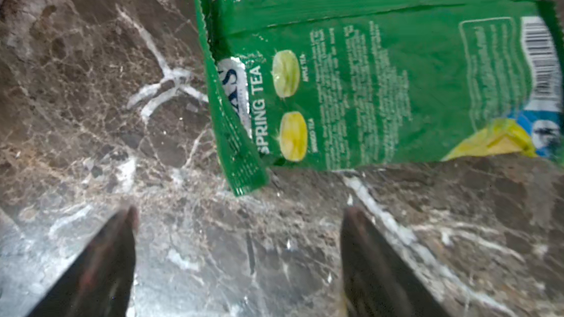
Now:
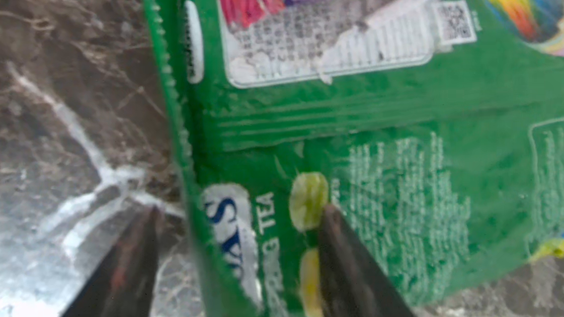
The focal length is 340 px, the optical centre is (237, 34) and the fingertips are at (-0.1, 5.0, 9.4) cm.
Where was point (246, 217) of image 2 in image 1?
[243, 82]
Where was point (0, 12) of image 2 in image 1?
out of view
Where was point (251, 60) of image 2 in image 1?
out of view
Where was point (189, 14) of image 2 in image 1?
out of view
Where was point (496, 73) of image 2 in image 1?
out of view
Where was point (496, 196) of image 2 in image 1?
[430, 71]
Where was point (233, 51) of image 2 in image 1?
out of view
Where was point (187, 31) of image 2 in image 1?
out of view
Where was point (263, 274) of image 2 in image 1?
[254, 124]
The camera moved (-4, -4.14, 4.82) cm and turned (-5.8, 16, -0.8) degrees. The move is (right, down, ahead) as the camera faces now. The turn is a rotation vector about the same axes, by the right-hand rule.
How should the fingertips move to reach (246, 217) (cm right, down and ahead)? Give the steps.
Same point in image 1: (243, 82)
Lens distortion: small
Corrected for the turn = (243, 82) rotated by (5.8, -16, 0.8) degrees = (146, 48)
Shift in y = 48 − 217 = -169 px
Pixels from centre = 48 − 34 = 14 px
Depth = (focal length × move down − pixels from centre × move ahead) / shift = (340 × (-4.14) − 14 × 4.82) / (-169) = (-1407.6 − 67.48) / (-169) = -1475.08 / (-169) = 8.7 cm
Right of the camera ≈ 0.2 cm
Down from the camera ≈ 4.4 cm
Offset = (right, down, depth) − fingertips = (0.2, 4.4, 8.7) − (-0.1, 5.0, 9.4) = (0.3, -0.6, -0.7) cm
Between the fingers? yes
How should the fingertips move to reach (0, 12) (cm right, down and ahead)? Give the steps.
Same point in image 1: out of view, so can't triangulate
Estimated depth ≈ 10.4 cm
Right of the camera = (x − centre x) × depth / focal length = (0 − 237) × 10.4 / 340 = -7.2 cm
Down from the camera = (y − centre y) × depth / focal length = (12 − 34) × 10.4 / 340 = -0.7 cm
Offset = (right, down, depth) − fingertips = (-7.2, -0.7, 10.4) − (-0.1, 5.0, 9.4) = (-7.1, -5.7, 1.0) cm
Between the fingers? no
